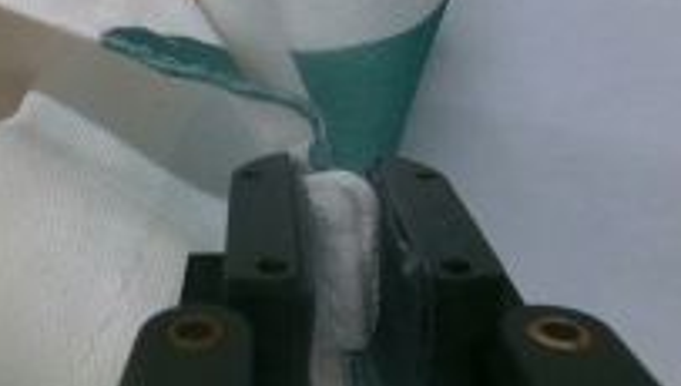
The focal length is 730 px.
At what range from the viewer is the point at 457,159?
168mm

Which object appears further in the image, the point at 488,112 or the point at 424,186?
the point at 488,112

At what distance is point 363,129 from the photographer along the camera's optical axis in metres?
0.139

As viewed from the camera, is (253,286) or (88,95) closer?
(253,286)

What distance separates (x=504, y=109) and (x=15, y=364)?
4.81 inches

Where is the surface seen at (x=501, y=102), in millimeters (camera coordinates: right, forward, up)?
(37, 172, 21)

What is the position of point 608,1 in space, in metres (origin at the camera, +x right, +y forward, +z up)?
(0.064, 0.180, 0.046)

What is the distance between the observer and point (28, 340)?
8.6cm

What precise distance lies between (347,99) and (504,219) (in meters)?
0.049

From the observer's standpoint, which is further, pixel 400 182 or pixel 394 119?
pixel 394 119

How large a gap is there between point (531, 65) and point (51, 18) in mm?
112

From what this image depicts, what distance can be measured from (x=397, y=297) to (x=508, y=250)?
0.079 meters

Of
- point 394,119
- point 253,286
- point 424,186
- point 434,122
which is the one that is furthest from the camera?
point 434,122

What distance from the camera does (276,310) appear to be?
0.245ft

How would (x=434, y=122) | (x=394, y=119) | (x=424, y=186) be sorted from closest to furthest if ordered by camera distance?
(x=424, y=186) < (x=394, y=119) < (x=434, y=122)

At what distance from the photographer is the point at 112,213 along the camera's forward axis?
0.096m

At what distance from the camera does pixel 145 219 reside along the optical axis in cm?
9.8

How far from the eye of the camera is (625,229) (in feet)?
0.525

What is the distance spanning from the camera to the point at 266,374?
2.98 inches

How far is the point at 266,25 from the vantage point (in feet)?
0.400

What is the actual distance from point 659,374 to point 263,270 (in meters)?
0.103

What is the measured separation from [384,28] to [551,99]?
1.92 inches

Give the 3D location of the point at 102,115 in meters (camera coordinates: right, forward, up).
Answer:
(-0.037, 0.110, 0.012)
